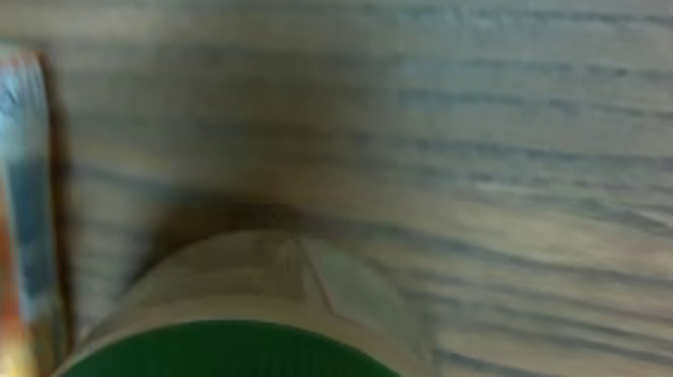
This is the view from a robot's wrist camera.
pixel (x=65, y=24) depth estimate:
145 mm
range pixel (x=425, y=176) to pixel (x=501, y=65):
25 mm
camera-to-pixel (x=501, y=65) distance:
150 mm
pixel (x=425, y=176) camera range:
152 mm
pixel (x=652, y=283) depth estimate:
156 mm
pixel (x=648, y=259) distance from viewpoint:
156 mm
